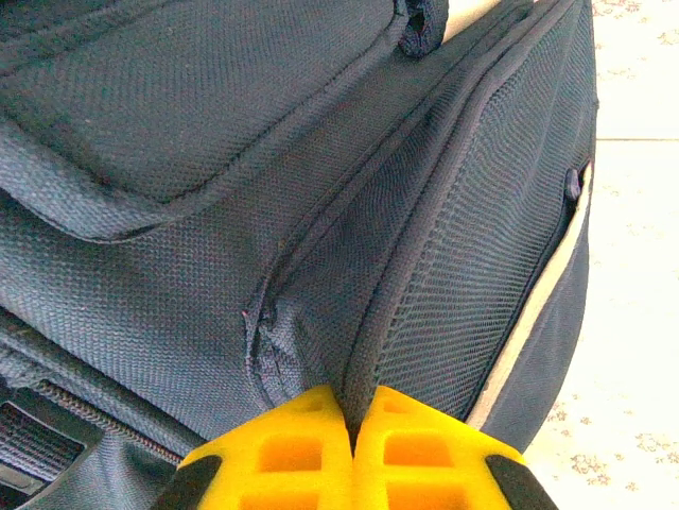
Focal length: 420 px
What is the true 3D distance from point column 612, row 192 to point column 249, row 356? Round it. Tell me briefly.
Approximately 27 inches.
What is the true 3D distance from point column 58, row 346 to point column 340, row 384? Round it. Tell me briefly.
Approximately 3 inches.
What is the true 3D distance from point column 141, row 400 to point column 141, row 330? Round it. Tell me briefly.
Approximately 1 inch.
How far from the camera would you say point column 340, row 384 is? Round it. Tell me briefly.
Somewhere near 4 inches.
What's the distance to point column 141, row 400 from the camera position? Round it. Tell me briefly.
Looks like 4 inches.
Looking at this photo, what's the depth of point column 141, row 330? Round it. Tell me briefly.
About 4 inches from the camera.
